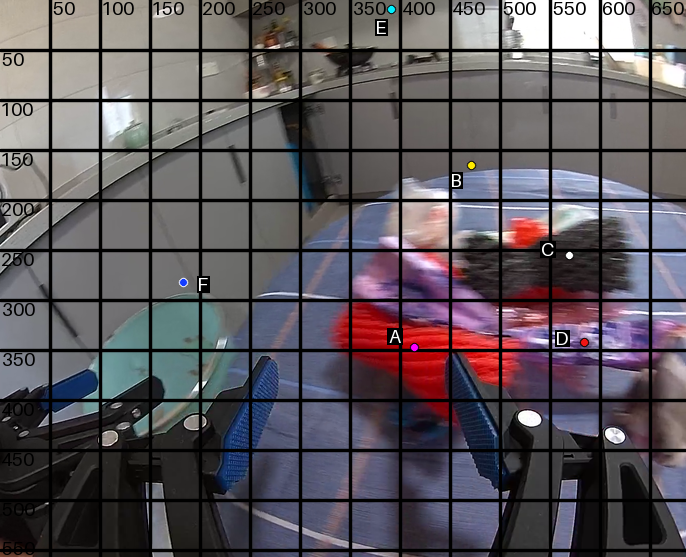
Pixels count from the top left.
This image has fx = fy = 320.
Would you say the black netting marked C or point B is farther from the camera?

point B

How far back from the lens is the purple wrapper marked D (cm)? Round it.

13 centimeters

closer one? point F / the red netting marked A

the red netting marked A

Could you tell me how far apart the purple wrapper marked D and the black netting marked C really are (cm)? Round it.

5 centimeters

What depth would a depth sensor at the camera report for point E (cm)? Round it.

154 centimeters

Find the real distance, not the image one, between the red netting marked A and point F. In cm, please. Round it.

89 centimeters

